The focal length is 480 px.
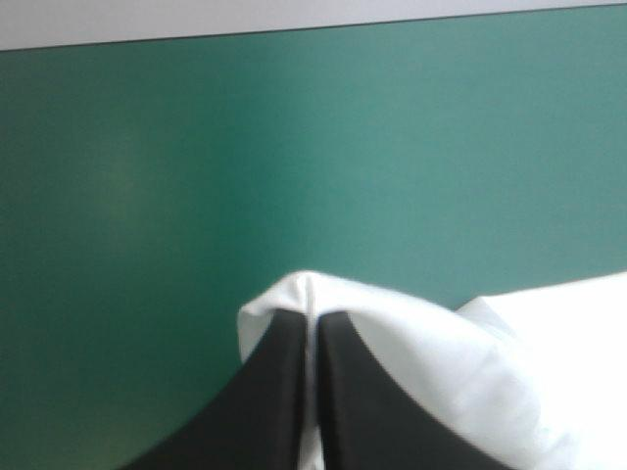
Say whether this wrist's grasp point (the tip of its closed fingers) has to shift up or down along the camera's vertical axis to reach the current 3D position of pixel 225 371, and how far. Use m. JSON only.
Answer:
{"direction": "down", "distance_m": 0.060}

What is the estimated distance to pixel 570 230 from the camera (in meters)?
0.295

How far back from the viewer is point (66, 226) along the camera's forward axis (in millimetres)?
315

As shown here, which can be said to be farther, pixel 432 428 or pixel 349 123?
pixel 349 123

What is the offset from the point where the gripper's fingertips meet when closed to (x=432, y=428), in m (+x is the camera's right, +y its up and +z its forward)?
(0.015, 0.001, -0.052)

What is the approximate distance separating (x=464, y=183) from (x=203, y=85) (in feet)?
0.640

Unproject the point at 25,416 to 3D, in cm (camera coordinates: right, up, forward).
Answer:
(-15.7, -11.5, 27.2)

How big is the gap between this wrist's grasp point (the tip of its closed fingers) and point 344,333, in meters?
0.023

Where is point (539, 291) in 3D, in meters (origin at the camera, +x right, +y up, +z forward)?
(0.132, -0.046, 0.282)

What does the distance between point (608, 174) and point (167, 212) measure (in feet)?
0.923

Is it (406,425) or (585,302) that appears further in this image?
(585,302)

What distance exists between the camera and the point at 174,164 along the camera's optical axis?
32.8cm

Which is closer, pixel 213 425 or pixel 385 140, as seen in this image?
pixel 213 425

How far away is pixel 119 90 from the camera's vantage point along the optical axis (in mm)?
354

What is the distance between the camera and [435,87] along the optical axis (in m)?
0.338

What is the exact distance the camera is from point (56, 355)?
0.284 m

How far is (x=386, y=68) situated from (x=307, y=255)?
150 millimetres

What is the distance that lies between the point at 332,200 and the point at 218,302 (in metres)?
0.095

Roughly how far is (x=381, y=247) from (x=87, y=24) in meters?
0.278

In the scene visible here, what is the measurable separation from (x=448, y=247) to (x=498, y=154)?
2.90 inches

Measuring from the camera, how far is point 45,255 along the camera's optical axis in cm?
30.8

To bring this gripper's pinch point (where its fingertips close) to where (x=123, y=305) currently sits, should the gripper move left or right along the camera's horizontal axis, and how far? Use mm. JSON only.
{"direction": "left", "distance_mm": 113}

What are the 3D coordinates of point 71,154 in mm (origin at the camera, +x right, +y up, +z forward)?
(-164, 39, 336)

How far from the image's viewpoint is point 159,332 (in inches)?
11.25

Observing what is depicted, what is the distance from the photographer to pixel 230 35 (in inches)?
14.52
